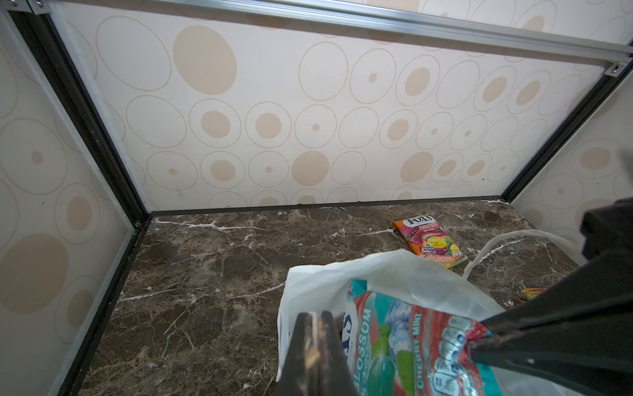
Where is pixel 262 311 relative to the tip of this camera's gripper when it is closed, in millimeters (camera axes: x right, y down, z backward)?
(-96, 148, -324)

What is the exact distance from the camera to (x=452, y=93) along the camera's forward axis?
543 mm

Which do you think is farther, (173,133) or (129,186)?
(129,186)

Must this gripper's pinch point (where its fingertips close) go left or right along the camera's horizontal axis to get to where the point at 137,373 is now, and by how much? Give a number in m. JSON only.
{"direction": "left", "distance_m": 0.266}

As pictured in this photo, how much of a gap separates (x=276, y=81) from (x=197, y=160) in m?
0.250

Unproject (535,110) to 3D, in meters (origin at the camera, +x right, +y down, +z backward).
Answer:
(0.623, -0.230, -0.620)

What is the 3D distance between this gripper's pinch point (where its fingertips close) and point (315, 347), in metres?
0.021

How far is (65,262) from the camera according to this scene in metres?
0.371

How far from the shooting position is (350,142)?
0.578 metres

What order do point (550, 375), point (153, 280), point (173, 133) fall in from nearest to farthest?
point (550, 375), point (153, 280), point (173, 133)

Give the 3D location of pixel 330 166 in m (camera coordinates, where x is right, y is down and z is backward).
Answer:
(0.047, -0.082, -0.612)

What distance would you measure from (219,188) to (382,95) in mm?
457

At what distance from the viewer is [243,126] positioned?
49.2 centimetres

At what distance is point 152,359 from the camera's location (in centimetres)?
34.6

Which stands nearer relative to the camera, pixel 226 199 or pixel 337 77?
pixel 337 77

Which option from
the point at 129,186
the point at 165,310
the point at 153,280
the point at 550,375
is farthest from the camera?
the point at 129,186

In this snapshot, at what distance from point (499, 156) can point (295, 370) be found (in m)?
0.904

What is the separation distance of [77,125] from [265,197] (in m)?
0.387

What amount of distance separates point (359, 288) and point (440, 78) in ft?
1.672

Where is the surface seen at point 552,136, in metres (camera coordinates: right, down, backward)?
(0.747, -0.180, -0.690)

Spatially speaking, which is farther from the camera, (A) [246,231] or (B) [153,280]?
(A) [246,231]

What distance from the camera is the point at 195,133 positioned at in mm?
479

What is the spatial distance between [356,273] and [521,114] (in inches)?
28.75

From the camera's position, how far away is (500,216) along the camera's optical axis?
71.3cm

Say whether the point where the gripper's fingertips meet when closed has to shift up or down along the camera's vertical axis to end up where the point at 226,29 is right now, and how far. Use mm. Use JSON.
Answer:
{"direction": "up", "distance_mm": 320}

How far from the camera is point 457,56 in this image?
48.5 cm

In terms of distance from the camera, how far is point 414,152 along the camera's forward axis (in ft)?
2.104
